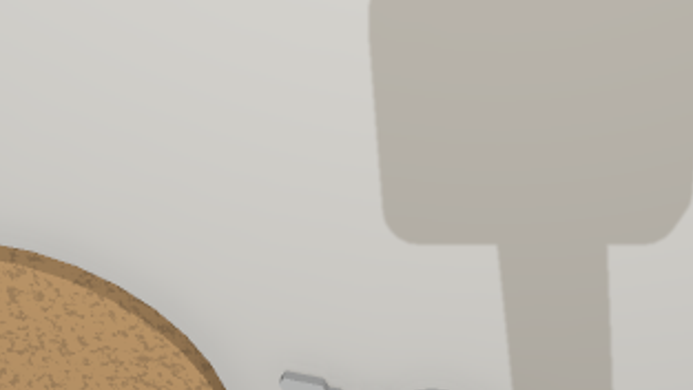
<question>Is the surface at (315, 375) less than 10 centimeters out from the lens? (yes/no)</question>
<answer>No</answer>
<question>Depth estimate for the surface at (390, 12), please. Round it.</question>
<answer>The depth of the surface at (390, 12) is 15 centimeters.</answer>
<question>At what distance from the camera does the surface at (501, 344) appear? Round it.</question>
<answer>Measured from the camera, the surface at (501, 344) is 18 centimeters away.</answer>
